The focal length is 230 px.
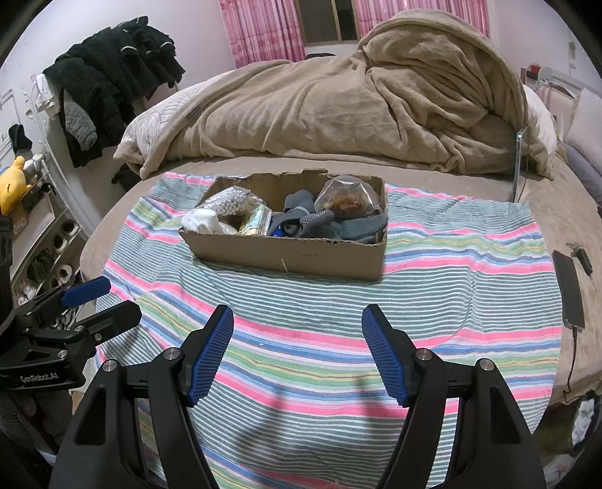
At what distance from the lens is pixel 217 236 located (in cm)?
25.5

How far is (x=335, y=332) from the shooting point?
0.762ft

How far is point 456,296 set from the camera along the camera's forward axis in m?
0.21

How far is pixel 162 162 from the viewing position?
65.4 centimetres

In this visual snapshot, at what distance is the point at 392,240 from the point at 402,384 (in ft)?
0.82

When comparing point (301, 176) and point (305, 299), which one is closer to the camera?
point (305, 299)

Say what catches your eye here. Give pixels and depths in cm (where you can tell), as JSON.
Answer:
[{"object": "phone", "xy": [570, 289]}, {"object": "heaped tan blanket", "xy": [356, 101], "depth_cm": 43.0}, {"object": "white cloth", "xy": [201, 222], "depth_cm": 26.7}, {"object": "open cardboard box", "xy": [285, 254], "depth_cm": 24.9}, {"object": "striped towel", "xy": [433, 285], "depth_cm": 22.7}]

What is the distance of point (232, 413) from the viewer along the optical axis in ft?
0.56

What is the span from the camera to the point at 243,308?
26.4 cm

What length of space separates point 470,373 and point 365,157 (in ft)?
1.64

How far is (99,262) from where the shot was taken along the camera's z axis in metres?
0.41

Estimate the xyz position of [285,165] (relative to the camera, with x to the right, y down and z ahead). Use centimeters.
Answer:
(-3.0, -19.3, 52.9)

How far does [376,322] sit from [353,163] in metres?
0.46

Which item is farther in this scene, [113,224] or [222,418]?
[113,224]

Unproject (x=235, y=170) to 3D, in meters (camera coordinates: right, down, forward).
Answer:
(-0.159, -0.192, 0.553)

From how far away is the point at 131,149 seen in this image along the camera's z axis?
59.0 cm

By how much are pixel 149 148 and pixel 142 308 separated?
23.49 inches

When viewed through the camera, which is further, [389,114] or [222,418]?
[389,114]
